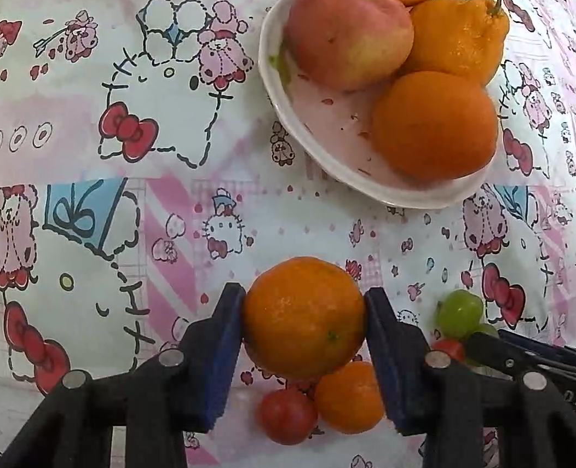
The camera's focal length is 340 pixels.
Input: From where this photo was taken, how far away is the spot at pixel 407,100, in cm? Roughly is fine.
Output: 17 centimetres.
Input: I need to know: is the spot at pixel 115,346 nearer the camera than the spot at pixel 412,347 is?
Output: No.
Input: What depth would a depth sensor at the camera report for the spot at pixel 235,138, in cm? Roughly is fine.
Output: 19 centimetres.
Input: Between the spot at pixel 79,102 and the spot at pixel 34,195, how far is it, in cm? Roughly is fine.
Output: 6 centimetres.
